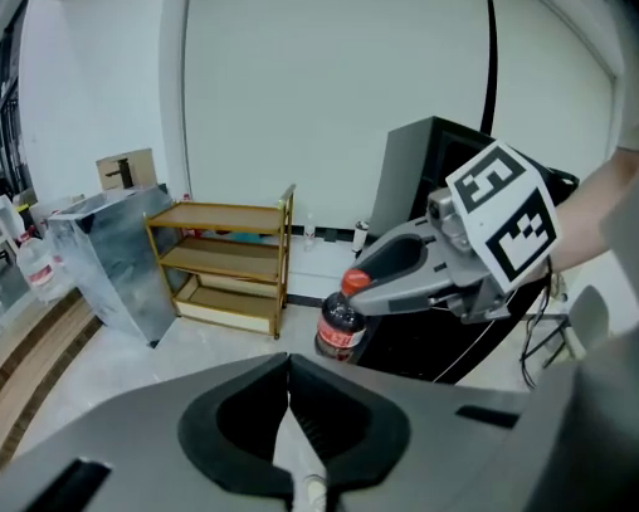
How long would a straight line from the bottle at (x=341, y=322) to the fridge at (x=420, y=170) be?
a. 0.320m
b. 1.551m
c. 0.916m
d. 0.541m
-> a. 0.320m
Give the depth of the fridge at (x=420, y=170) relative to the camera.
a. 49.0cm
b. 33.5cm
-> b. 33.5cm
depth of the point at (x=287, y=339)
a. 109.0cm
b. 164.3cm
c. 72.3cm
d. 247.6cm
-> a. 109.0cm
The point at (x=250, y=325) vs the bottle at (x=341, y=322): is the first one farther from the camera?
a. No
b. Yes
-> b. Yes
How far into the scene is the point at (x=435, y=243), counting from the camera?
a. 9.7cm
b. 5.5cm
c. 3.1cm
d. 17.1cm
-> d. 17.1cm
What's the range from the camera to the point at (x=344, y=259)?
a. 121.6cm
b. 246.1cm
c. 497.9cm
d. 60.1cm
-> a. 121.6cm
